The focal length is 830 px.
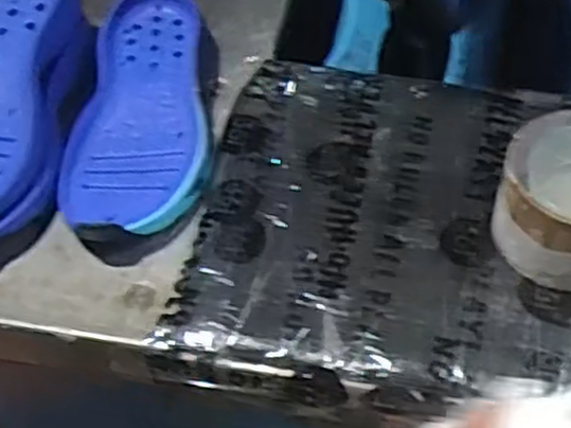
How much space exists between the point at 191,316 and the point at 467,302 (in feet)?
0.50

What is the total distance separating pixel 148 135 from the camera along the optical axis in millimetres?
532

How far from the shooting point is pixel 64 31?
1.752ft

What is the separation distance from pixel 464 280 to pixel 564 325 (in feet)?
0.19

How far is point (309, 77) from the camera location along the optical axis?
56.9 centimetres

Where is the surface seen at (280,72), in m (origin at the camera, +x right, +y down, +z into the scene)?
(-0.004, -0.096, 0.572)

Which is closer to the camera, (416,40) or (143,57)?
(143,57)

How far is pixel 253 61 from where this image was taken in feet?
1.92

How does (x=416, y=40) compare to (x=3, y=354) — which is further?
(x=416, y=40)

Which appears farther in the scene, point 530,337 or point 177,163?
point 177,163

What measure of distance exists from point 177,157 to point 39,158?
8.2 cm

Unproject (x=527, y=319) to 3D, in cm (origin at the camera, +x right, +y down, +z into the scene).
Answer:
(13.0, 5.7, 44.3)

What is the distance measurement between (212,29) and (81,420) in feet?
0.95

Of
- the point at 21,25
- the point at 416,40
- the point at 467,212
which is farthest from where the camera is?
the point at 416,40

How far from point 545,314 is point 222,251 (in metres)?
0.18

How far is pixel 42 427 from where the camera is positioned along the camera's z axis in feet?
1.91

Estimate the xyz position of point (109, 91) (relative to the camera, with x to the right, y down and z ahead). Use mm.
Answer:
(-114, -79, 547)

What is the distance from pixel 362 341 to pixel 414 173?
0.12 metres

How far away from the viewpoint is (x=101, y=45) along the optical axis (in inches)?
21.99

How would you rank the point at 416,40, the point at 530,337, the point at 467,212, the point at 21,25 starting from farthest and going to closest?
the point at 416,40 → the point at 21,25 → the point at 467,212 → the point at 530,337

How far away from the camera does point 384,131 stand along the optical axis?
530 millimetres

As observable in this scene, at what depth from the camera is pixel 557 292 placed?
45.2 centimetres

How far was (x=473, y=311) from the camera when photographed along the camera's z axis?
0.45m
